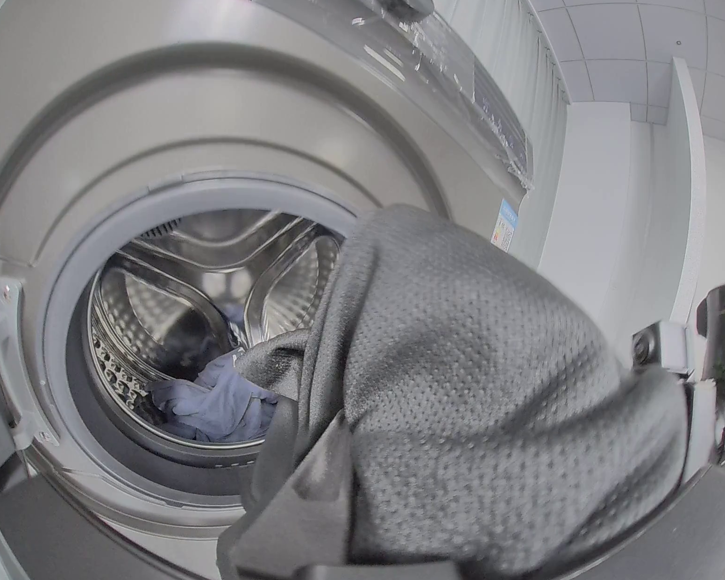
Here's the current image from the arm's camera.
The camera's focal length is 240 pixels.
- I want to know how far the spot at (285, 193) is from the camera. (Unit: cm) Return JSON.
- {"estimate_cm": 13}
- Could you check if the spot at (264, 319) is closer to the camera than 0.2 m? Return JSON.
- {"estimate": false}
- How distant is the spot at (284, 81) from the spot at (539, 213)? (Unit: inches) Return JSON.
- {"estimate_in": 87}
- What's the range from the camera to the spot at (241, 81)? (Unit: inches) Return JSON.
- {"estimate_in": 4}
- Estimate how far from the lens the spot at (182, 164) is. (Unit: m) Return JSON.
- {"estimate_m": 0.10}
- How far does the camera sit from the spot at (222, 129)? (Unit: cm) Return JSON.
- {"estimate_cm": 11}
